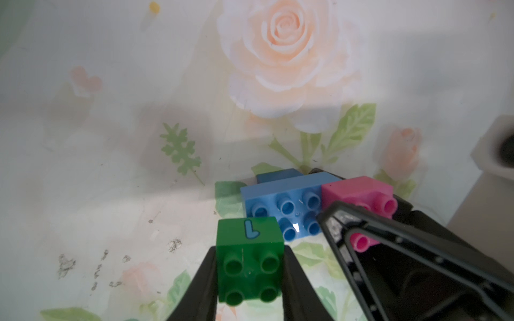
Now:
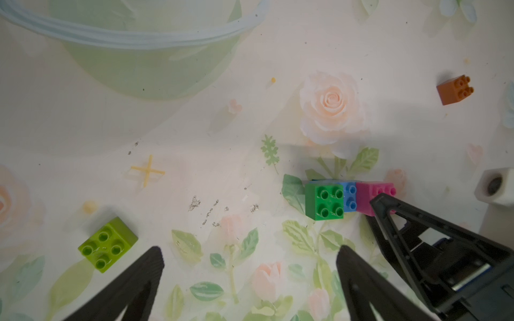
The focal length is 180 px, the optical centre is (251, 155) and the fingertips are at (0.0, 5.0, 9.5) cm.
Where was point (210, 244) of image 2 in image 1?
[114, 312]
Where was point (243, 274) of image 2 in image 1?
out of view
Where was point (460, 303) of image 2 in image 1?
out of view
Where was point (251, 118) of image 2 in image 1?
[128, 98]
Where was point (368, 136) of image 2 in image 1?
[357, 84]
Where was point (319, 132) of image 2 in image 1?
[267, 96]
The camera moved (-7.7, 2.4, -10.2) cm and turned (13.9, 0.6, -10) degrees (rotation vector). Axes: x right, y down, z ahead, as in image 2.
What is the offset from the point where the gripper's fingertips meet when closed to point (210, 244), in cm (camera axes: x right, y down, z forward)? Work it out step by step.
Same point in image 1: (114, 312)
Lens distortion: small
Without the rotation = (114, 312) rotated by (-13.9, -0.6, 10) degrees = (34, 375)
Disparity in x = 34 - 210 = -176 px
Pixels from centre = 34 - 251 = -217 px
Depth = (focal length × move right - pixels from centre × move ahead) / disparity = (180 × (-7.7) - (-217) × (-10.2)) / (-176) = (-1386 - 2213.4) / (-176) = -3599.4 / (-176) = 20.5 cm
Right of the camera ≈ -4.7 cm
Down from the camera ≈ 9.6 cm
Offset = (right, down, depth) - fingertips = (-4.7, 9.6, 20.5) - (0.0, 5.0, 9.5) = (-4.7, 4.6, 11.0) cm
Between the fingers? no
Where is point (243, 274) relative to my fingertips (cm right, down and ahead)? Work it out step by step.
Same point in image 1: out of view, so can't triangulate
Depth by eye ≈ 21.6 cm
Right of the camera ≈ -1.0 cm
Down from the camera ≈ 13.4 cm
Offset = (right, down, depth) - fingertips = (-1.0, 13.4, 21.6) - (0.0, 5.0, 9.5) = (-1.0, 8.4, 12.1) cm
Between the fingers? no
